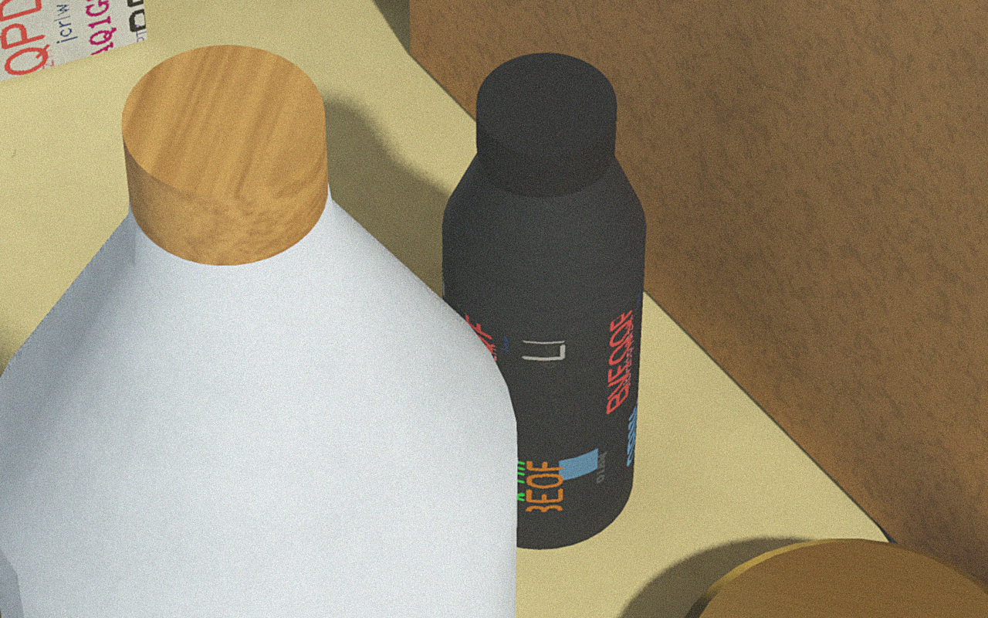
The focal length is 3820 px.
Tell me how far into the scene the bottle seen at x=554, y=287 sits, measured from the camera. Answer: Close to 33 inches.
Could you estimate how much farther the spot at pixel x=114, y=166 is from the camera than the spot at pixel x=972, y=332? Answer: 6 inches behind.
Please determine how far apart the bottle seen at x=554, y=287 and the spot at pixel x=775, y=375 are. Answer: Around 4 inches, point to point.
